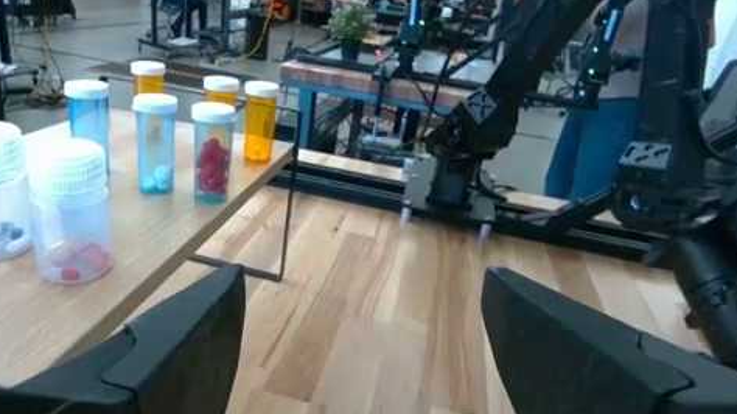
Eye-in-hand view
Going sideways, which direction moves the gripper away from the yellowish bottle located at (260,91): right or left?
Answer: Right
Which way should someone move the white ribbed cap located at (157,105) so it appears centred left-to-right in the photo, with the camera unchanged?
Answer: Right
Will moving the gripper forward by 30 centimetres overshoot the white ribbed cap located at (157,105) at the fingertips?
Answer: Yes
